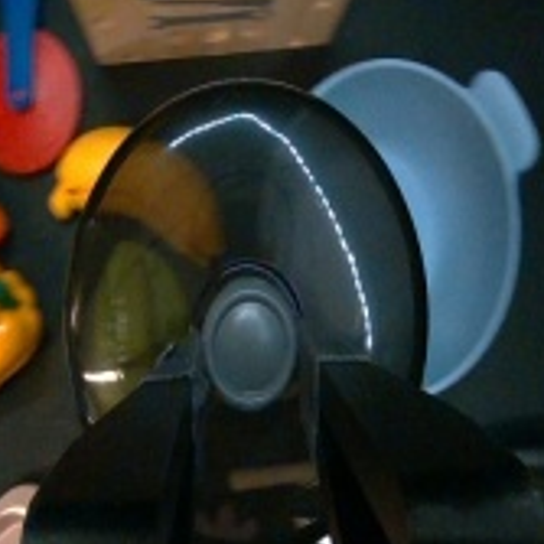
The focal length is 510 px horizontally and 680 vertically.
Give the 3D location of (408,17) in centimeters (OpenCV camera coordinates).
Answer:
(8.3, -11.6, 32.2)

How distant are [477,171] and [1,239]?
258mm

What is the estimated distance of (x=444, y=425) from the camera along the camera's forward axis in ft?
0.29

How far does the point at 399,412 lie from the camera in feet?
0.31

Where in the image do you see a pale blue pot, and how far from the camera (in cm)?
[444, 187], 30.2 cm

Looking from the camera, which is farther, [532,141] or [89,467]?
[532,141]

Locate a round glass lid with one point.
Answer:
(298,187)

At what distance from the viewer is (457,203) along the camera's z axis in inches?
11.76

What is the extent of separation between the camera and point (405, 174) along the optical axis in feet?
1.01

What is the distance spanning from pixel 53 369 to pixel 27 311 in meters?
0.04

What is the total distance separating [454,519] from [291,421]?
2.64 inches

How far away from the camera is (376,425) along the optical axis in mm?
91

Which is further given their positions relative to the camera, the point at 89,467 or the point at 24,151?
the point at 24,151

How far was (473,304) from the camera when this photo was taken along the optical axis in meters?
0.28

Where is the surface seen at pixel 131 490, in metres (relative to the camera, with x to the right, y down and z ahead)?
(-0.021, 0.024, 0.074)

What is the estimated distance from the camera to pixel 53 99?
0.28 meters

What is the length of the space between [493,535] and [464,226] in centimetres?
24.0

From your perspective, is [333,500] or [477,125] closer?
[333,500]

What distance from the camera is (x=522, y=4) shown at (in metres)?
0.33
